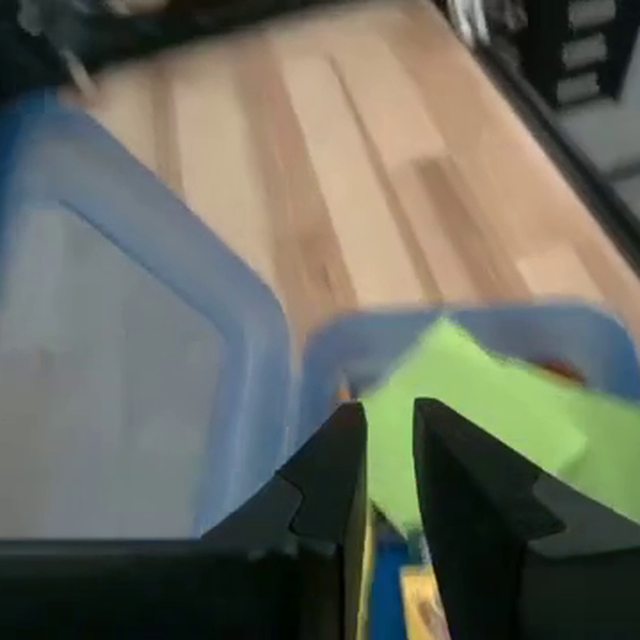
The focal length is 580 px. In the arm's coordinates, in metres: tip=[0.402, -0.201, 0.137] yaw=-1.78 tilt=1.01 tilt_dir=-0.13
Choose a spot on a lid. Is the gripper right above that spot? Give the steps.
Lid: at (63, 409)
Going straight down, the gripper lands at: (412, 593)
Error right in the image: about -0.169 m
Error up in the image: about 0.094 m
Image right, in the arm's axes = (cos(yaw), sin(yaw)) = (cos(-1.78), sin(-1.78)) = (-0.208, -0.978)
Image up, in the arm's axes = (-sin(yaw), cos(yaw)) = (0.978, -0.208)
Move = error right * image right + error up * image up = -0.169 * (-0.208, -0.978) + 0.094 * (0.978, -0.208) = (0.127, 0.146) m
Target = tip + move = (0.402, -0.201) + (0.127, 0.146) = (0.529, -0.055) m
Distance to move = sqrt(0.127^2 + 0.146^2) = 0.194 m
Lined up (within 0.02 m)? 0.194 >= 0.02, so no
